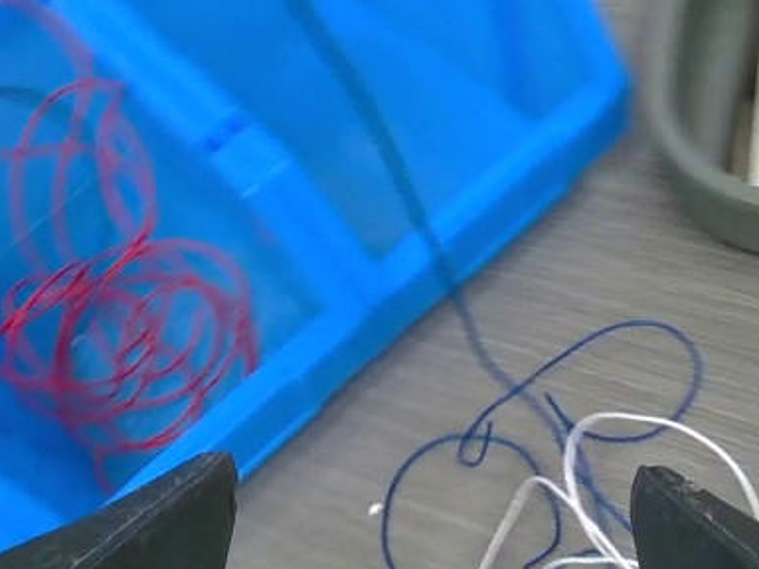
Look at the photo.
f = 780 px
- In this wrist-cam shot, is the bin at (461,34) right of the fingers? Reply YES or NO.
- YES
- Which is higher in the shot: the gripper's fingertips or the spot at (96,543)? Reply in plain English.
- The gripper's fingertips are higher in the shot.
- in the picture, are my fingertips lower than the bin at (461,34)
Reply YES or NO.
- YES.
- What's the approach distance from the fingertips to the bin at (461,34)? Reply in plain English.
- 31.5cm ahead.
